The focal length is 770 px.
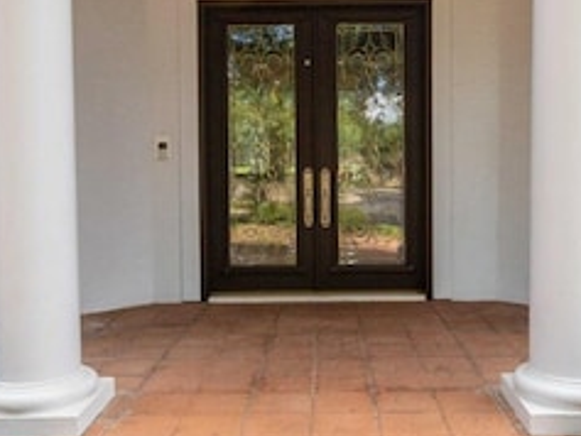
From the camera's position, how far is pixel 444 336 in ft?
16.6

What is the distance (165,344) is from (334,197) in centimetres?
195

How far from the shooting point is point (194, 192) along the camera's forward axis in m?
6.25

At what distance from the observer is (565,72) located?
3401 millimetres

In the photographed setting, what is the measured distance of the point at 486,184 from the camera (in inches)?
241

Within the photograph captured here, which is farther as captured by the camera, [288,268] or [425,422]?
[288,268]

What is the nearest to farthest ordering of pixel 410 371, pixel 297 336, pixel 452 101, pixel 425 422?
pixel 425 422
pixel 410 371
pixel 297 336
pixel 452 101

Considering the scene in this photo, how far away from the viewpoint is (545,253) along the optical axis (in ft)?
11.6

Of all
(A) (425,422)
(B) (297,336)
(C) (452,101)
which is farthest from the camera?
(C) (452,101)

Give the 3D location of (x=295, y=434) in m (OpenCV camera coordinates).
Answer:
(0.03, 0.95, 3.44)

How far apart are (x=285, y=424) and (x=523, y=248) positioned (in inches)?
124

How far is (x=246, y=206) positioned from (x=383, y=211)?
3.67ft

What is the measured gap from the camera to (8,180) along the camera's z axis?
3450mm

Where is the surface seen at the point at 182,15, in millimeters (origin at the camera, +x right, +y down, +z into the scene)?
(-851, -1614, 6170)

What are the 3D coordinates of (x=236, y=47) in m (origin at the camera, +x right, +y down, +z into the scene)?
(-0.43, -1.38, 6.23)

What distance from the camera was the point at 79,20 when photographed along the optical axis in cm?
581

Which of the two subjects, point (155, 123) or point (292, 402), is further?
point (155, 123)

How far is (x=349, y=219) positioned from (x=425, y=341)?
1.60m

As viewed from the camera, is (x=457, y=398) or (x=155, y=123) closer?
(x=457, y=398)

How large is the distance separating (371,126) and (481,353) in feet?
7.47

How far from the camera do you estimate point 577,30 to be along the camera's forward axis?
3.36 m

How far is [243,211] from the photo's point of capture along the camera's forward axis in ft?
20.8

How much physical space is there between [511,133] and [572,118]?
8.83ft
